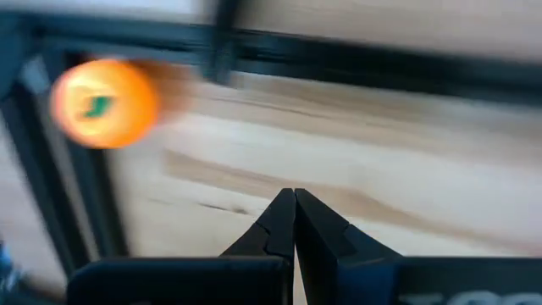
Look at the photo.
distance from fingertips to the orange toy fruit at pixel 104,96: 11.4 cm
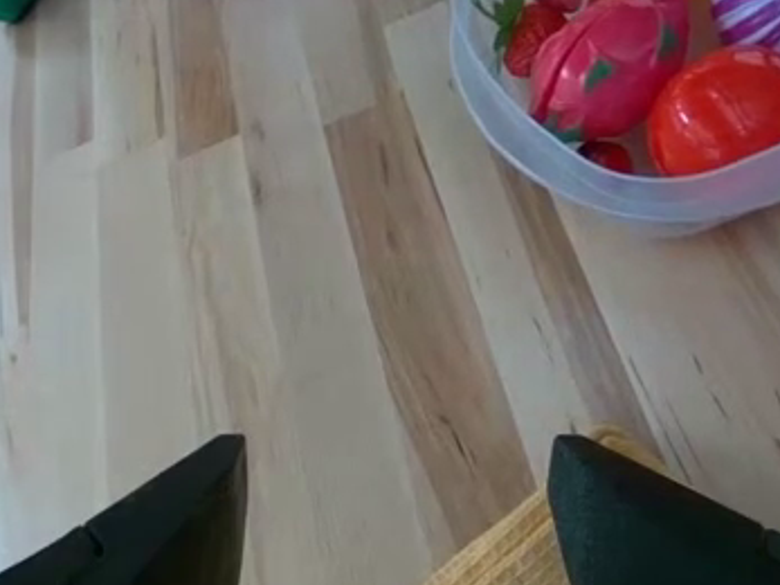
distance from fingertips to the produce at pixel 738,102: 22.1 cm
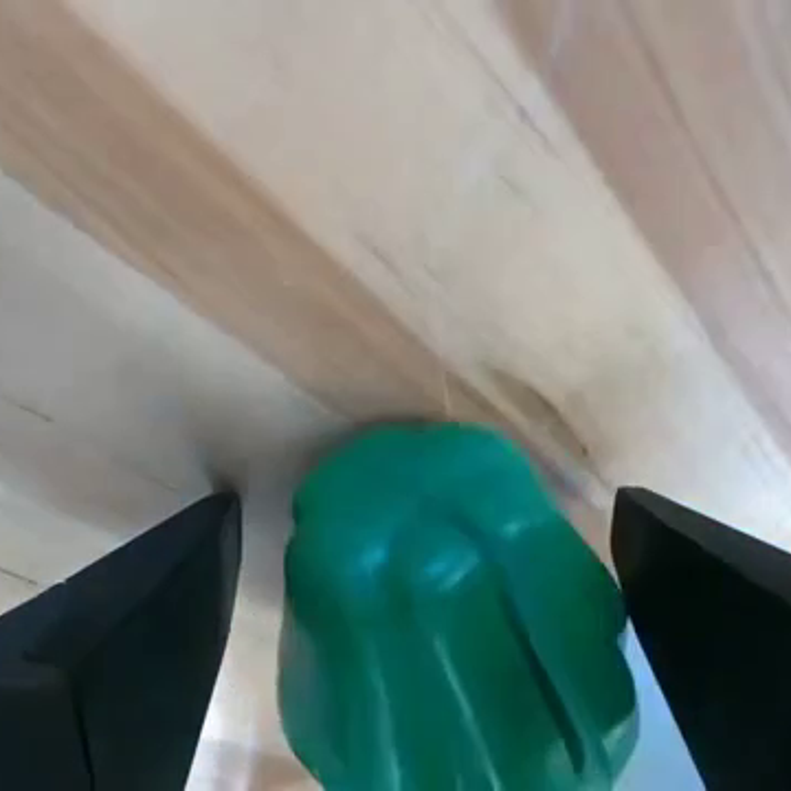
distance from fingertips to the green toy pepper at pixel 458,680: 2.8 cm
